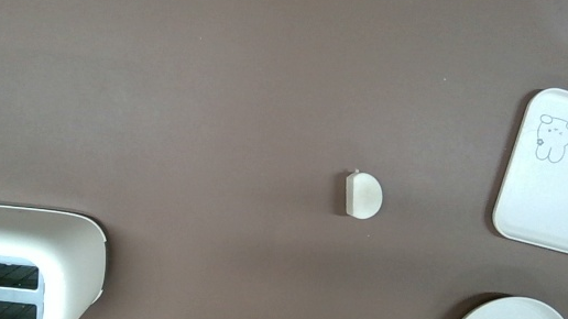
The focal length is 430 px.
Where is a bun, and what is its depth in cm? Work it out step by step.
Location: (362, 195)
Endpoints: (363, 173), (363, 219)
Size in the image = 219 − 173 = 46 px
Real size ≈ 6.3 cm
Distance from the camera = focal length × real size / size in the image = 430 × 6.3 / 46 = 58.9 cm
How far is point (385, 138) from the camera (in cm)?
60.6
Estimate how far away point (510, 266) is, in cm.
63.6
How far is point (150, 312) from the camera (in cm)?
61.8
